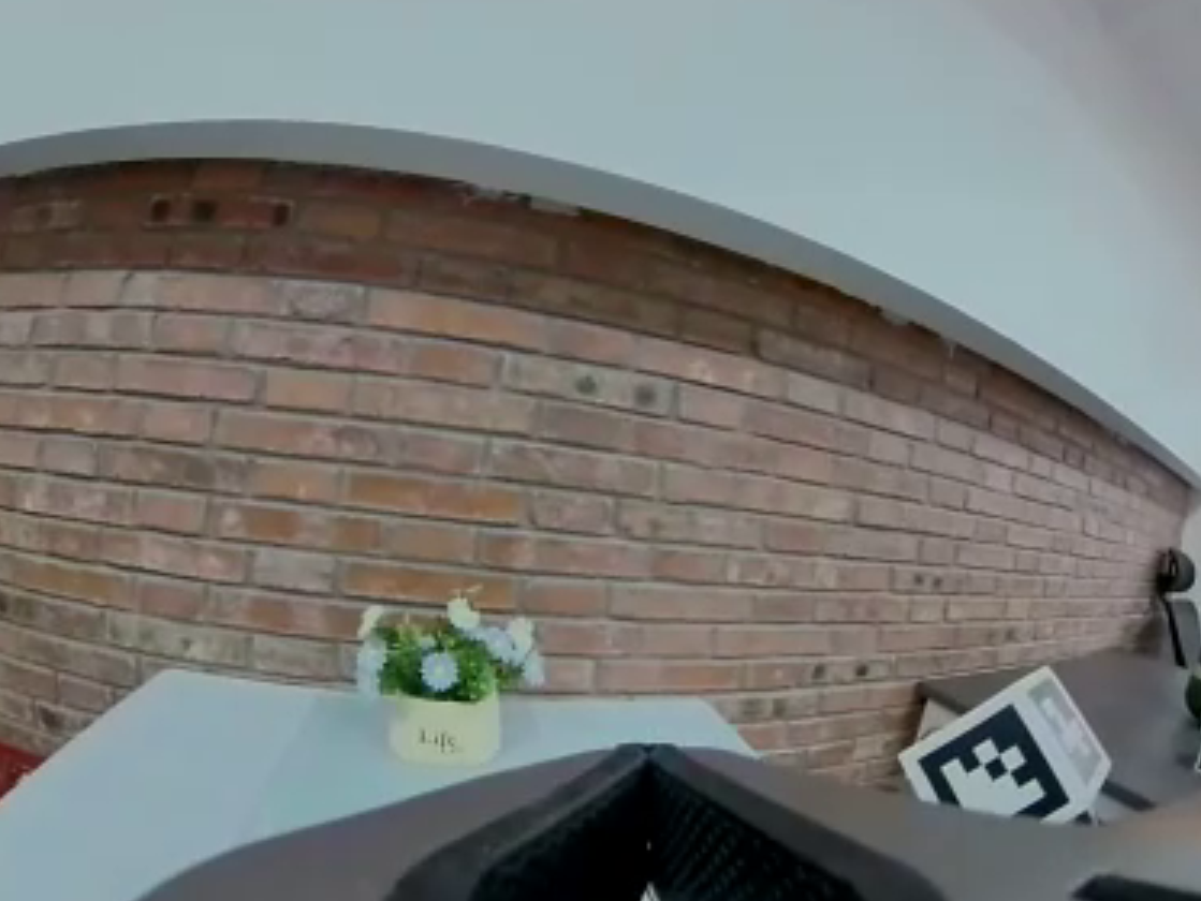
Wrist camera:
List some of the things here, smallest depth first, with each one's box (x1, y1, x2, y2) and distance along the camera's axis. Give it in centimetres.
1. white marker cube: [902, 666, 1111, 824]; 16.5 cm
2. potted flower plant: [357, 592, 544, 766]; 43.5 cm

